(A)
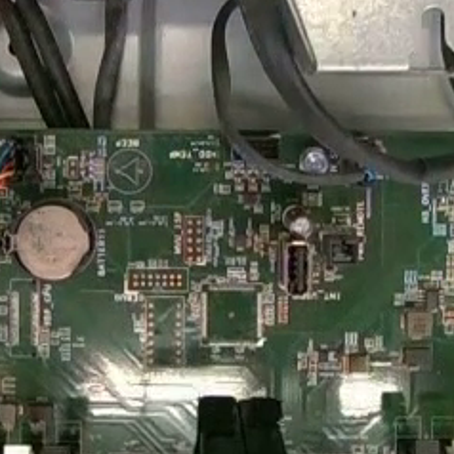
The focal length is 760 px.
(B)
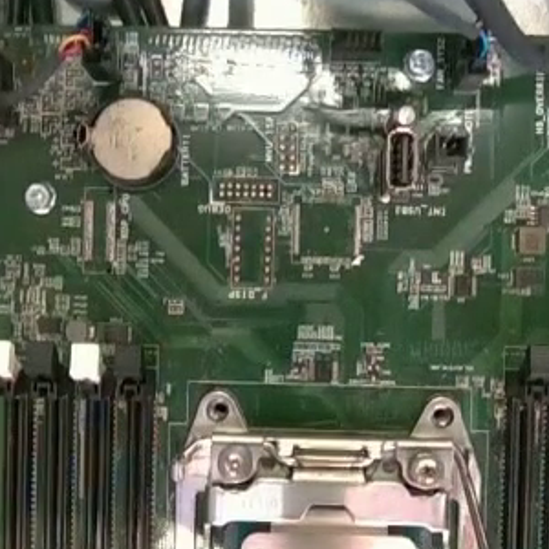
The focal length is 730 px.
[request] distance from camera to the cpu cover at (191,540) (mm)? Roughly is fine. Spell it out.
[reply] one hundred eighty millimetres
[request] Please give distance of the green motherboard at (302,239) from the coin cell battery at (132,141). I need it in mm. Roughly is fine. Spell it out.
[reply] forty-eight millimetres
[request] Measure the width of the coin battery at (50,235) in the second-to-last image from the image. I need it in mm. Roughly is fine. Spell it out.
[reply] twenty-two millimetres
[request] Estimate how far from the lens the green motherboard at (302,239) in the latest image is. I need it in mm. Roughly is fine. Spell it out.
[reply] one hundred eighty-two millimetres
